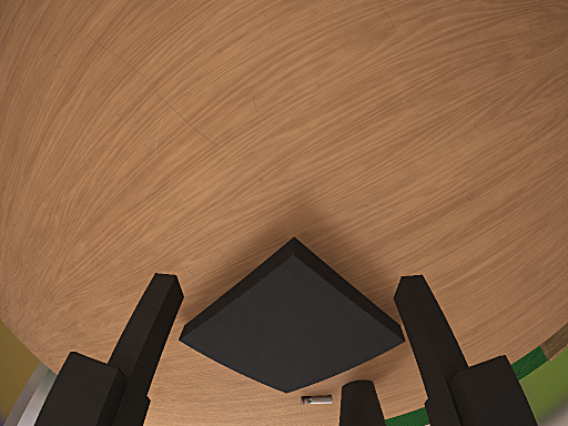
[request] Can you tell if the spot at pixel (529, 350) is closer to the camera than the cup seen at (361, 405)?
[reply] no
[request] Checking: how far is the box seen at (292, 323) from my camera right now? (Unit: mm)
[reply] The camera is 212mm from the box seen at (292, 323).
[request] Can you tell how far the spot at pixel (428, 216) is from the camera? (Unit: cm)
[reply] The spot at pixel (428, 216) sits about 18.4cm away.
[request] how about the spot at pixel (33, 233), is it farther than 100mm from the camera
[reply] yes
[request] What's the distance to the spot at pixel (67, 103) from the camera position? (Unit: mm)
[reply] 152mm or so.
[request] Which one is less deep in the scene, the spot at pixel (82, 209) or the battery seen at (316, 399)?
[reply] The spot at pixel (82, 209), by the look of it.
